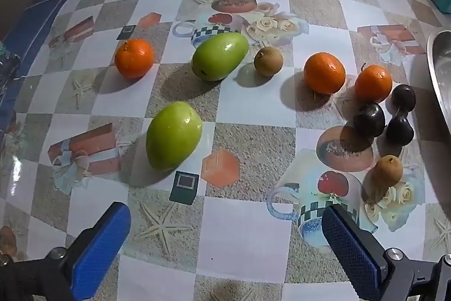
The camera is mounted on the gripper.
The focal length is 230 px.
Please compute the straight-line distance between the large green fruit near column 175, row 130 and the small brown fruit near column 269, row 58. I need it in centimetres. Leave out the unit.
9.7

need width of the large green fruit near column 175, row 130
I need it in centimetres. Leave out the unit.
4.9

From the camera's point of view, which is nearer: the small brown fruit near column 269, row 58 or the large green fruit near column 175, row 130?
large green fruit

